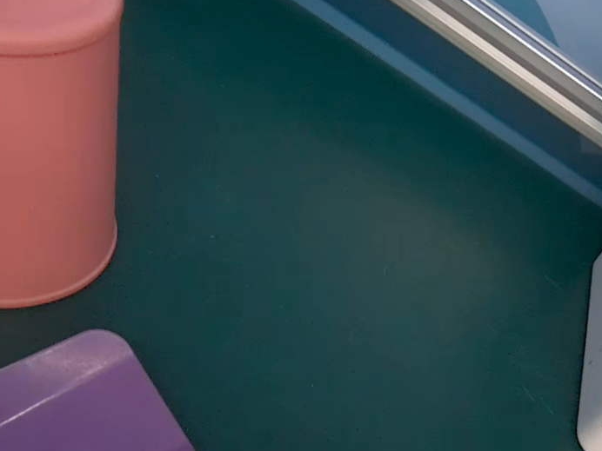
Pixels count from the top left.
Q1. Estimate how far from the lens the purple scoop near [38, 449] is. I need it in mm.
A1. 234 mm

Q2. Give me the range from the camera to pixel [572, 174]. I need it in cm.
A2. 50.3 cm

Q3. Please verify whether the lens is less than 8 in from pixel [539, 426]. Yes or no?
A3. no

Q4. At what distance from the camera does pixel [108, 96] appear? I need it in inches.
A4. 10.3 in

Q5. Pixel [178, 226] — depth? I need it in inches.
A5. 13.5 in

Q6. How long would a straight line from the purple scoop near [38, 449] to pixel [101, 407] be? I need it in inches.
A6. 1.0 in

